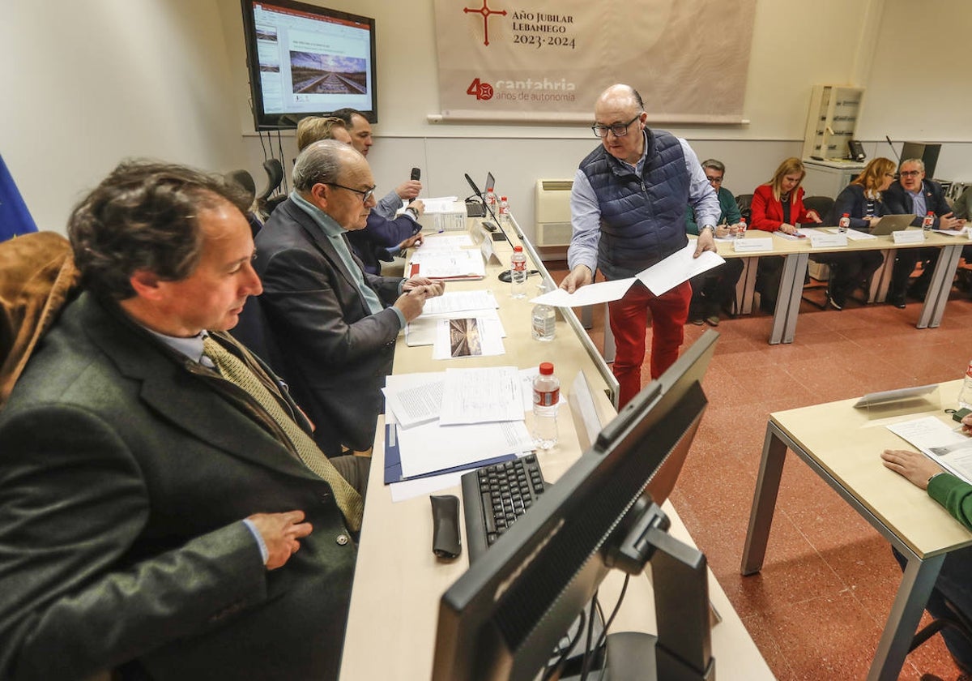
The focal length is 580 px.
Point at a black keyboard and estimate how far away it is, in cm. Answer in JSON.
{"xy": [497, 499], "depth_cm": 98.5}
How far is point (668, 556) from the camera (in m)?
0.651
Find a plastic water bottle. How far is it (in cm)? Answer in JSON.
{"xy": [545, 407], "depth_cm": 119.0}
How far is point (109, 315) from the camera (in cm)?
86.1
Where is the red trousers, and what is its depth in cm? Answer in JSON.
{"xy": [636, 329], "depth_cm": 207.7}
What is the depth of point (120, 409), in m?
0.819
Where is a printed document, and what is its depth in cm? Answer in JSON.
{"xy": [677, 268], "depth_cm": 185.3}
